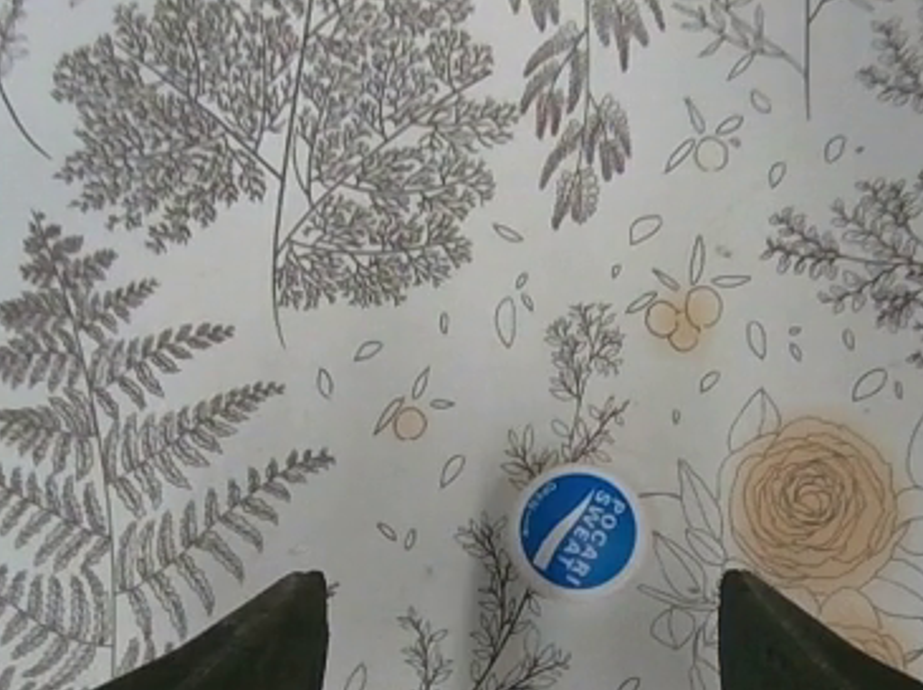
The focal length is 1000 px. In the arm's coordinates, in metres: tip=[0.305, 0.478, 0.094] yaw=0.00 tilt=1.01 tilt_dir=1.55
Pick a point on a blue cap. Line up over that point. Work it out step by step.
Blue cap: at (575, 526)
Where the gripper would land: (512, 600)
Gap right in the picture ≈ 0.013 m
Gap up in the picture ≈ 0.015 m
Picture right, in the arm's axes = (cos(yaw), sin(yaw)) = (cos(0.00), sin(0.00)) = (1.000, 0.000)
Picture up, in the arm's axes = (-sin(yaw), cos(yaw)) = (0.000, 1.000)
Move = gap right × picture right + gap up × picture up = 0.013 × (1.000, 0.000) + 0.015 × (0.000, 1.000) = (0.013, 0.015) m
Goal = tip + move = (0.305, 0.478) + (0.013, 0.015) = (0.318, 0.493) m
Length of the move = √(0.013² + 0.015²) = 0.01985 m
Lined up to begin with (within 0.02 m)? 0.01985 < 0.02, so yes
